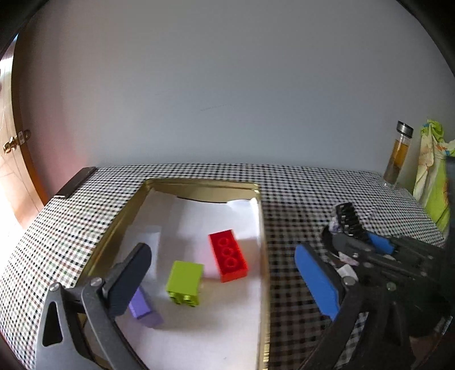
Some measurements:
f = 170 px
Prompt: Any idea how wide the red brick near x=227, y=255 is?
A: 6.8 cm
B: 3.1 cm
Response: B

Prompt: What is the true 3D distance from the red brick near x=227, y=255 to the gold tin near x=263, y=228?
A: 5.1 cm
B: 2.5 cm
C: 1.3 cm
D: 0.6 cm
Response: A

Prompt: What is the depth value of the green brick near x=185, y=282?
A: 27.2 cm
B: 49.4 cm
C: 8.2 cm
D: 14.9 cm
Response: D

